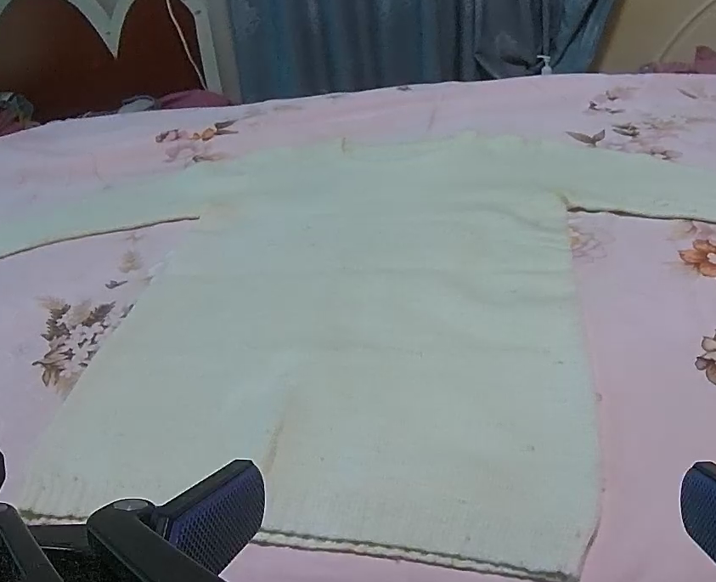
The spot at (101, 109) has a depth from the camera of 216.8 cm.
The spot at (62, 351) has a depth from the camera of 50.7 cm.
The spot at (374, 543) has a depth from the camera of 29.5 cm.
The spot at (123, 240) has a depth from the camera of 65.6 cm.
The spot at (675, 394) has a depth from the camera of 33.3 cm.
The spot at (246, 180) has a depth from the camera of 71.9 cm.
